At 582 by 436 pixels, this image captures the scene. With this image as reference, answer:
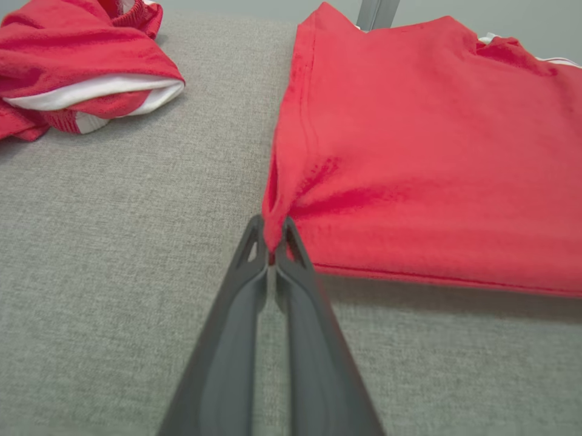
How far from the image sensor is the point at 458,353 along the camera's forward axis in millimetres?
130

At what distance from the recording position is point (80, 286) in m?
0.119

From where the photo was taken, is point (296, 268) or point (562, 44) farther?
point (562, 44)

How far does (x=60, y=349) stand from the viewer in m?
0.106

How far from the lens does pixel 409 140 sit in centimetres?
18.3

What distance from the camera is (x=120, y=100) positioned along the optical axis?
0.160m

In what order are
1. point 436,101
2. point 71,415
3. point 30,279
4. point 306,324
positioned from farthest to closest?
point 436,101
point 30,279
point 71,415
point 306,324

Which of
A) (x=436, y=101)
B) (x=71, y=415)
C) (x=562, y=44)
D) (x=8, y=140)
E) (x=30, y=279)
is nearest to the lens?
(x=71, y=415)

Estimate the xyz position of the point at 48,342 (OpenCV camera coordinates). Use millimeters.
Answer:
(-95, 49, 106)

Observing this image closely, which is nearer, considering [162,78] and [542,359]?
[542,359]

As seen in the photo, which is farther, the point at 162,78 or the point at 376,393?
the point at 162,78

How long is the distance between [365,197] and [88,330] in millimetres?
135

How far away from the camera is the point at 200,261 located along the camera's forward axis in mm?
133

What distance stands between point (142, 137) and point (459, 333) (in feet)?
0.646

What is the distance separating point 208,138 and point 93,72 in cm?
7.2

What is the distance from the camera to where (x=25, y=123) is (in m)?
0.156

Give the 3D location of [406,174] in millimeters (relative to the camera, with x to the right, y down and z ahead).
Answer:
(61, -23, 161)

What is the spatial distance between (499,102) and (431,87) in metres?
0.048

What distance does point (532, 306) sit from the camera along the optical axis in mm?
146

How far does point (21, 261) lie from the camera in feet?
0.394

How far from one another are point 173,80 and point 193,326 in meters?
0.156

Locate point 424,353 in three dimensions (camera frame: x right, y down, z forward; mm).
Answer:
(55, 56, 128)

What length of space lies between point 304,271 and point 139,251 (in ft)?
0.294
